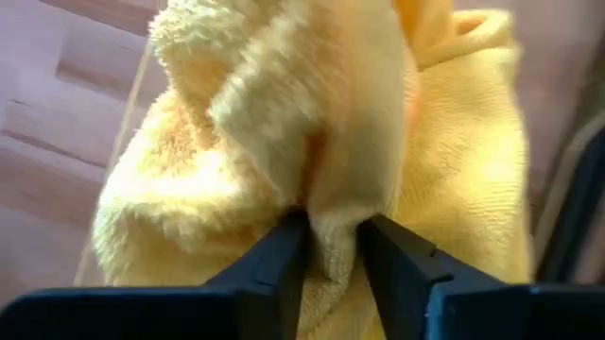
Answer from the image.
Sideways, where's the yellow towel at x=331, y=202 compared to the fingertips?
4 mm to the left
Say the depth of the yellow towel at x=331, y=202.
about 92 mm
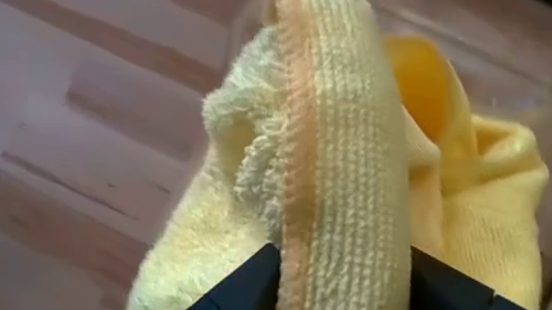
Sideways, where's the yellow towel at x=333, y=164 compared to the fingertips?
4 mm to the left
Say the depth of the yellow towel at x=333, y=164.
about 85 mm
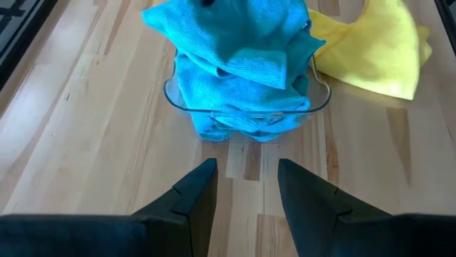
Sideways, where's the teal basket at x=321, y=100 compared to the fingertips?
129 mm to the right
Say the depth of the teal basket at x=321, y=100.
about 350 mm
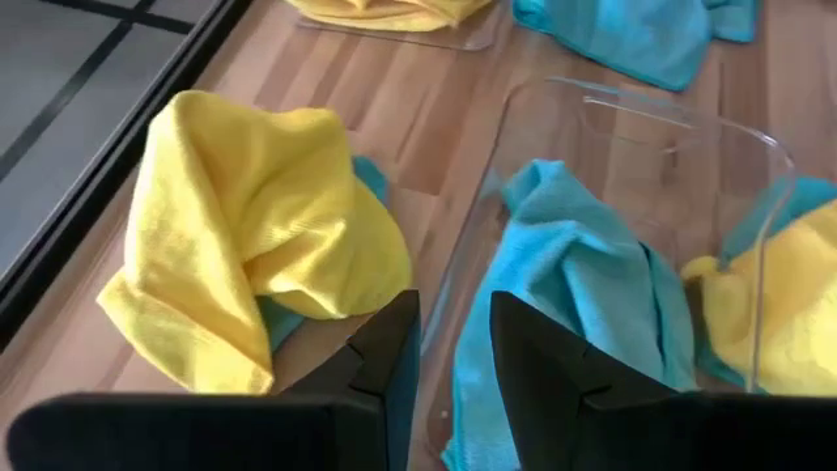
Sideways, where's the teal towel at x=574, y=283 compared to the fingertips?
83 mm to the right
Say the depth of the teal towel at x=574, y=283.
about 259 mm
